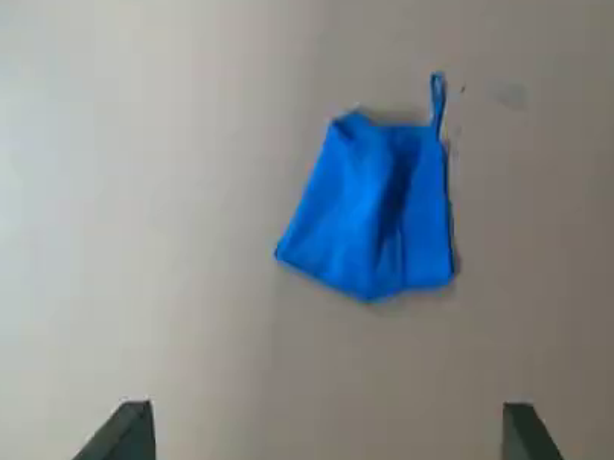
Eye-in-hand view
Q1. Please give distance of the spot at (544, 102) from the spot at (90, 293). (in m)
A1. 0.436

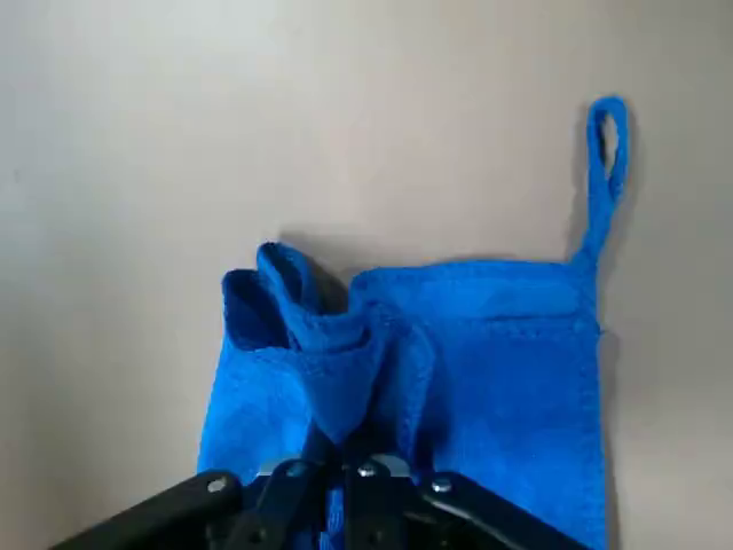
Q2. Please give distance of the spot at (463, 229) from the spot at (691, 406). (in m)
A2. 0.081

